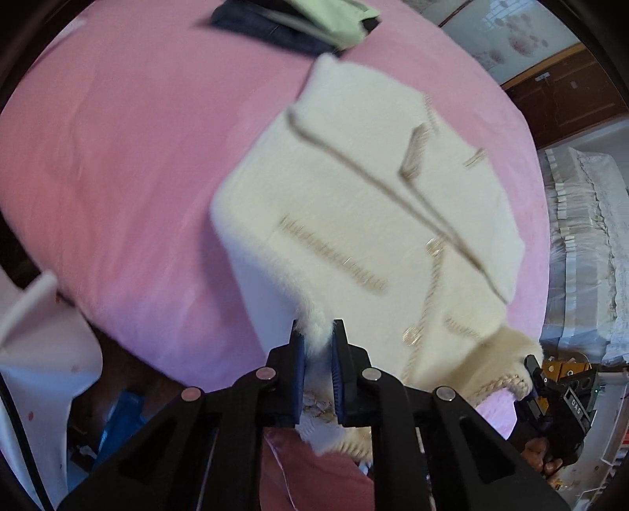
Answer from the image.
Of pixel (210, 95) and pixel (486, 173), which one is farther from the camera?
A) pixel (486, 173)
B) pixel (210, 95)
A)
Which of these is closer to the viewer: pixel (164, 127) or pixel (474, 156)?
A) pixel (164, 127)
B) pixel (474, 156)
A)
Are the camera and pixel (435, 329) separated by more than 0.16 m?
A) No
B) Yes
B)
Depth estimate for pixel (388, 159), please.
A) 0.857 m
B) 0.326 m
C) 0.201 m
D) 0.528 m
B)
Estimate, in the real 3D scene, the distance from pixel (265, 194) to pixel (210, 95).
A) 0.173 m
B) 0.288 m
A)
distance from camera to pixel (265, 194)?
A) 0.249 m
B) 0.440 m
A)
